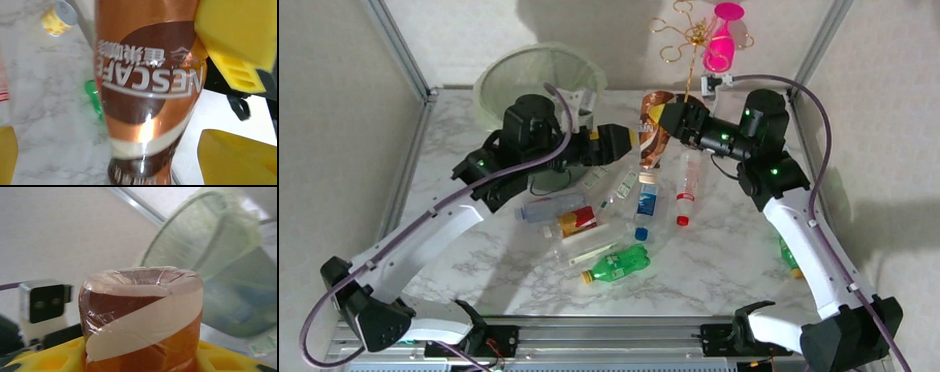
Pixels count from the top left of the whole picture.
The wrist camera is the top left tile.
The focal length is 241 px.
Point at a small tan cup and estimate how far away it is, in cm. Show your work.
Pixel: (58, 18)
Endpoints: (44, 28), (73, 8)
Apparent size = sqrt((73 - 44)**2 + (28 - 8)**2) = 35 px
Actual size ~ 9.2 cm
Distance from the camera = focal length * actual size / apparent size = 241 * 9.2 / 35 = 63.3 cm
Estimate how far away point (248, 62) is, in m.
0.096
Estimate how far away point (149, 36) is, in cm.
9.5
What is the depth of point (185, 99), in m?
0.100
